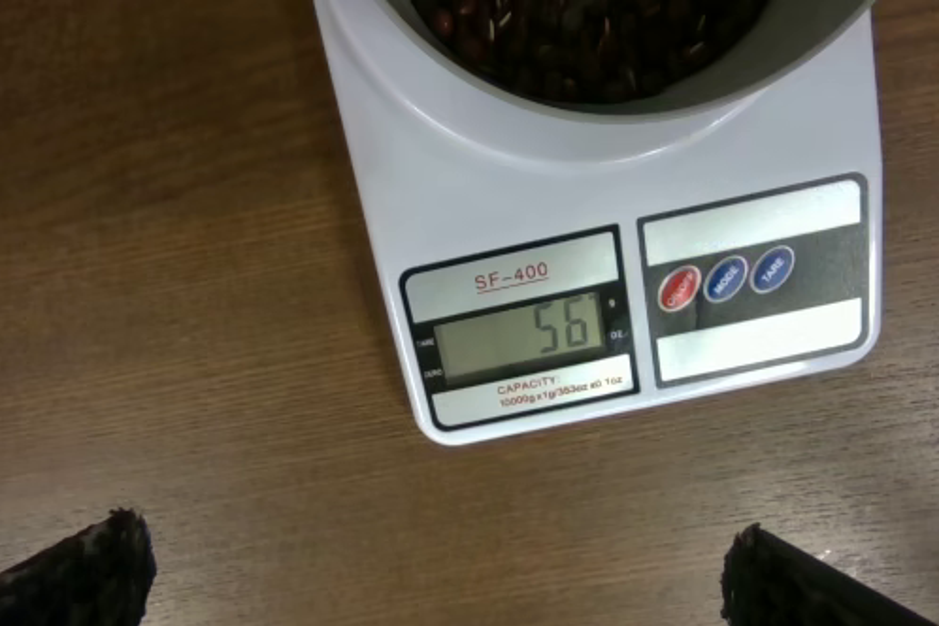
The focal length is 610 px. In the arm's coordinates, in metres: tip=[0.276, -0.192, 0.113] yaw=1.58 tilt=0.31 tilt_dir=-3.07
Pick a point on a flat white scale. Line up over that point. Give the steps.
Flat white scale: pixel (383, 170)
Spot straight below the gripper: (454, 396)
Gap right in the image ≈ -0.021 m
Gap up in the image ≈ 0.070 m
Image right, in the arm's axes = (cos(yaw), sin(yaw)) = (cos(1.58), sin(1.58)) = (-0.009, 1.000)
Image up, in the arm's axes = (-sin(yaw), cos(yaw)) = (-1.000, -0.009)
Move = gap right × image right + gap up × image up = -0.021 × (-0.009, 1.000) + 0.070 × (-1.000, -0.009) = (-0.070, -0.022) m
New position = tip + move = (0.276, -0.192) + (-0.070, -0.022) = (0.206, -0.214) m
Distance to move = √((-0.070)² + (-0.022)²) = 0.073 m
Lined up before moving (within 0.02 m)? 0.073 ≥ 0.02, so no
